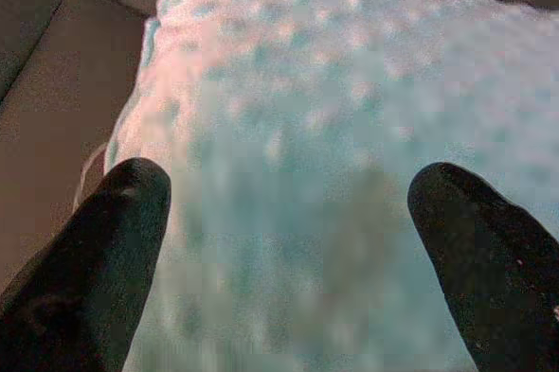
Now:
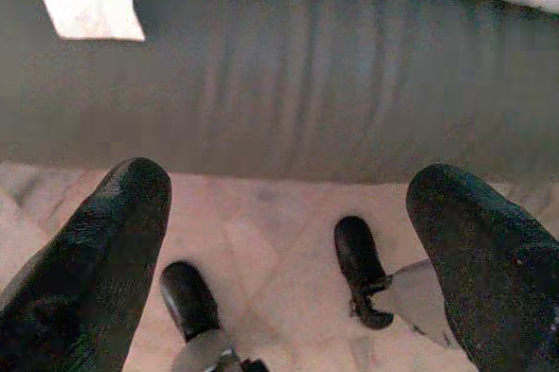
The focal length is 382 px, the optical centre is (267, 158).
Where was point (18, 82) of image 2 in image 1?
hidden
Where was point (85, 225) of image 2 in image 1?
on the gripper
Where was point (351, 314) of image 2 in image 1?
out of view
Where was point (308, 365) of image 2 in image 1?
out of view
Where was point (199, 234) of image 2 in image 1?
out of view
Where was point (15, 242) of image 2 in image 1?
out of view
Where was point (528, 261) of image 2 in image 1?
on the gripper
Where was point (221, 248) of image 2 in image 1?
out of view
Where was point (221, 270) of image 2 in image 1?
out of view
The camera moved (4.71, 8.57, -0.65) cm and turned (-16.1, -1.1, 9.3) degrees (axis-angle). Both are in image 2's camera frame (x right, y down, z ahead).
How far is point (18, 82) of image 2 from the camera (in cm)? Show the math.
In image 1: hidden, so can't triangulate
Depth by eye ≈ 20.6 cm
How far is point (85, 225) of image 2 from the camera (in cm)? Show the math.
In image 1: it moves with the camera, so can't triangulate
Depth by eye ≈ 6.8 cm
